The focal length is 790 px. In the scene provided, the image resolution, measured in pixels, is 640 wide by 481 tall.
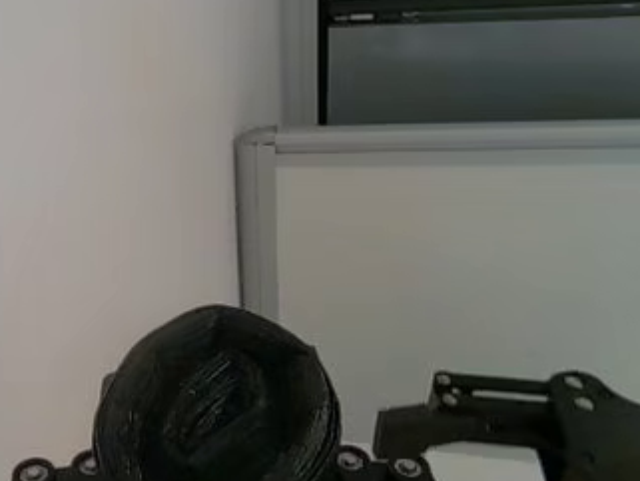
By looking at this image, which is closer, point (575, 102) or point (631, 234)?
point (631, 234)

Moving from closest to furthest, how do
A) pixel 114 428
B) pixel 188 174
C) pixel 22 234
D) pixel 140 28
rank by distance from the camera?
pixel 114 428
pixel 22 234
pixel 140 28
pixel 188 174

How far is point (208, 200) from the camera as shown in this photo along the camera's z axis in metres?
0.726

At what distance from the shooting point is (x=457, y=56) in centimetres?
125.6

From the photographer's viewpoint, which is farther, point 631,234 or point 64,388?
point 631,234

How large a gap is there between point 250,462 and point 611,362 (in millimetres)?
776

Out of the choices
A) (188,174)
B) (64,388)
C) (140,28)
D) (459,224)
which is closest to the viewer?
(64,388)

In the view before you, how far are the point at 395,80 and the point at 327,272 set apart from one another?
0.532 metres

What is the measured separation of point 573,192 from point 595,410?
56.1 cm

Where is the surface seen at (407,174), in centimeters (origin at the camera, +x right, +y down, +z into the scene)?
(8.2, -6.2, 79.6)

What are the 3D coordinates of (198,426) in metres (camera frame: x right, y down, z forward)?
(-0.022, 0.034, 0.141)

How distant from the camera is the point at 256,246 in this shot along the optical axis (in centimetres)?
80.8

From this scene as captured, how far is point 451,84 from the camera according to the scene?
4.156 ft

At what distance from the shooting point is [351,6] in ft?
4.056

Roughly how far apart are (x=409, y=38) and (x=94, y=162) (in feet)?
2.929

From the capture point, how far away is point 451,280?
824 mm

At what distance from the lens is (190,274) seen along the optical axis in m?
0.662

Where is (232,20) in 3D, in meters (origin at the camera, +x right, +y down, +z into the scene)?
(-0.085, -0.207, 0.765)

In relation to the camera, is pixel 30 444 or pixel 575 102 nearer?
pixel 30 444

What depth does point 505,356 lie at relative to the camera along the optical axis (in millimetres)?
847

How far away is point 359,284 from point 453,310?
3.91 inches

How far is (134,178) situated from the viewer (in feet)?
1.654

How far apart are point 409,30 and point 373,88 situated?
0.097 meters
